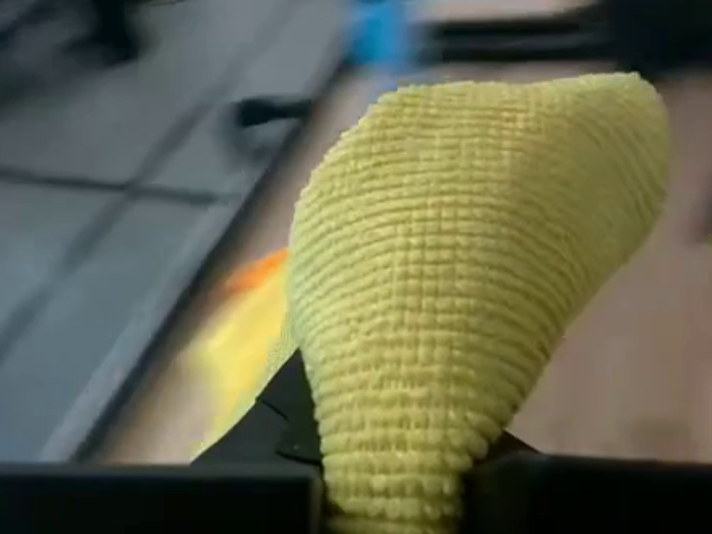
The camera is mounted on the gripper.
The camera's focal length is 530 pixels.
The yellow towel at (472,299) lies at roughly 7.0 cm from the camera.
In the real scene, the yellow towel at (472,299) and point (276,409) are separated by 3.0 cm, point to point.
Looking at point (368,12) and point (214,90), what sits nearer the lens is point (368,12).
